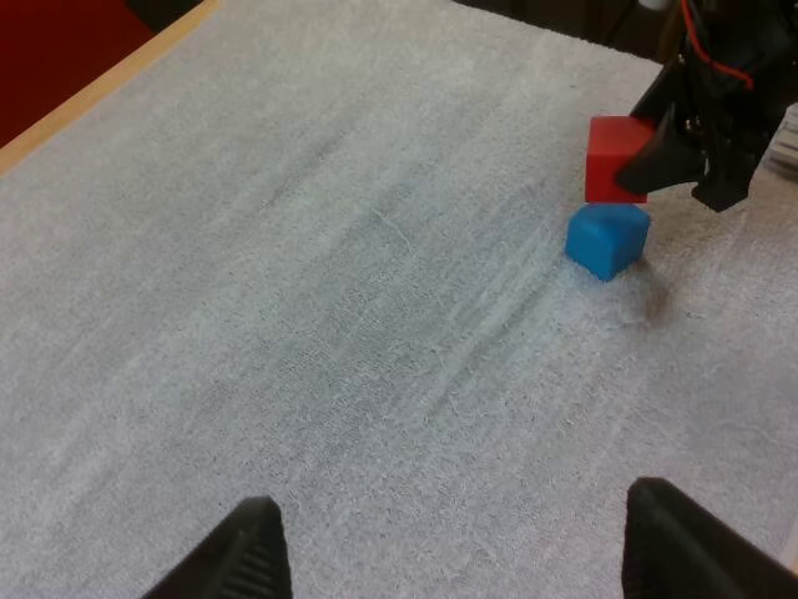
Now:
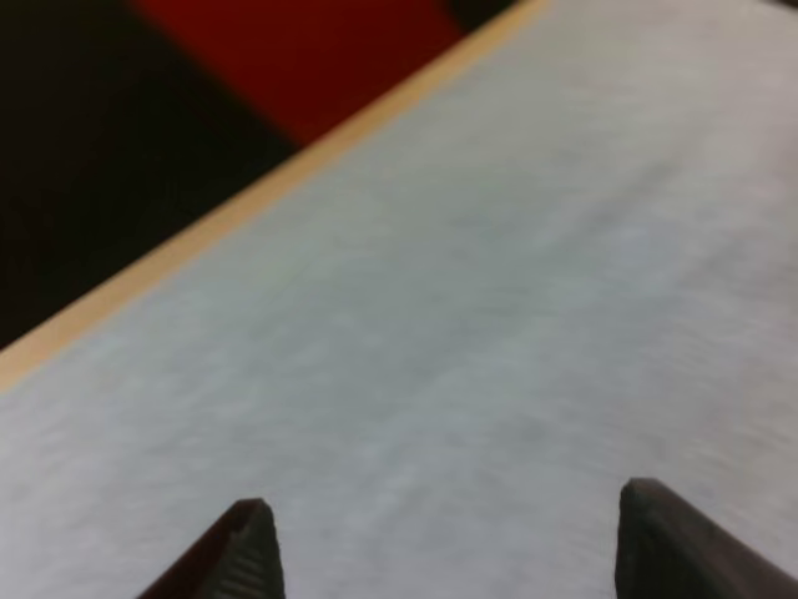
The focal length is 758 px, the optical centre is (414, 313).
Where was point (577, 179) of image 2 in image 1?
[247, 156]
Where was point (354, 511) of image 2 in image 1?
[49, 503]
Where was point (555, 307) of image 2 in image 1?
[235, 275]
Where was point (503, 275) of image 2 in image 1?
[183, 253]
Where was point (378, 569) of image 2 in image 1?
[79, 551]
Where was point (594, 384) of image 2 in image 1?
[275, 338]
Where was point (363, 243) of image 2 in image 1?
[35, 243]
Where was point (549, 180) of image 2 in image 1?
[220, 160]
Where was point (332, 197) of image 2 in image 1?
out of view
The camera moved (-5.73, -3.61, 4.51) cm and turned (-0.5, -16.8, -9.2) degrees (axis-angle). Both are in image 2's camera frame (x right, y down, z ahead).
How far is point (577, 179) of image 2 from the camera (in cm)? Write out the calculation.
In image 1: (247, 156)
Lens distortion: small
With the camera's turn undone = (247, 156) rotated by (0.5, 16.8, 9.2) degrees = (498, 145)
Shift in x = 498 - 577 = -79 px
Pixels from centre = 498 - 414 = 84 px
Depth = (focal length * move right - pixels from centre * move ahead) / shift = (758 * (-5.73) - 84 * 4.51) / (-79) = (-4343.34 - 378.84) / (-79) = -4722.18 / (-79) = 59.8 cm
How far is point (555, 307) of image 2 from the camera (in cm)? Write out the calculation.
In image 1: (235, 275)
Lens distortion: small
With the camera's turn undone = (235, 275) rotated by (0.5, 16.8, 9.2) degrees = (468, 259)
Shift in x = 468 - 555 = -87 px
Pixels from centre = 468 - 414 = 54 px
Depth = (focal length * move right - pixels from centre * move ahead) / shift = (758 * (-5.73) - 54 * 4.51) / (-87) = (-4343.34 - 243.54) / (-87) = -4586.88 / (-87) = 52.7 cm
